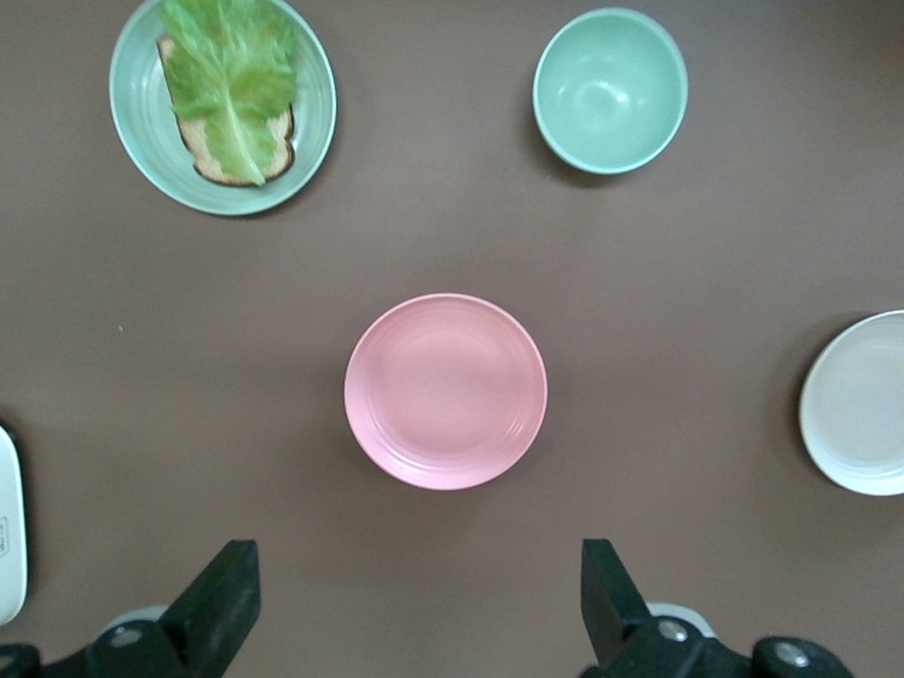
Prompt: What is the separation between the fingertips and the pink plate seen at [447, 375]?
Response: Roughly 39.3 centimetres

